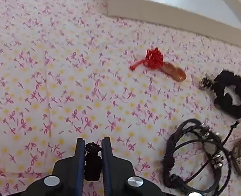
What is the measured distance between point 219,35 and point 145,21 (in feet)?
0.425

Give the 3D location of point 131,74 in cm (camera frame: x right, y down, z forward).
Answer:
(1.1, -2.3, 19.4)

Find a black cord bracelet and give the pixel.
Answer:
(197, 160)

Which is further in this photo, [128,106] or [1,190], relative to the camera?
[128,106]

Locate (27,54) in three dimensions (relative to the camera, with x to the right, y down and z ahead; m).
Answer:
(-0.092, -0.044, 0.177)

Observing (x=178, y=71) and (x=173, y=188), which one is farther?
(x=178, y=71)

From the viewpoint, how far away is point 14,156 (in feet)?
0.406

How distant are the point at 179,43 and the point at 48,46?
0.531ft

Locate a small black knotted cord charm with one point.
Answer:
(93,163)

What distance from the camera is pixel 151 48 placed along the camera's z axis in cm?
22.4

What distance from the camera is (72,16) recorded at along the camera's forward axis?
8.89 inches

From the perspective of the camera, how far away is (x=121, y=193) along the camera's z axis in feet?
0.238

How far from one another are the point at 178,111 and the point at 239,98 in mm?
106

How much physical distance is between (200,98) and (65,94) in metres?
0.139

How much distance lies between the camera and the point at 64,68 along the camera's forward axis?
0.178 meters

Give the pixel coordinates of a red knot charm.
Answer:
[156, 61]

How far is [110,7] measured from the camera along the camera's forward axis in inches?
9.06

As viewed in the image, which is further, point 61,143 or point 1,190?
point 61,143

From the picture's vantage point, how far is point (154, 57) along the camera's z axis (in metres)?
0.199

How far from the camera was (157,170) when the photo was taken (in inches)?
5.78
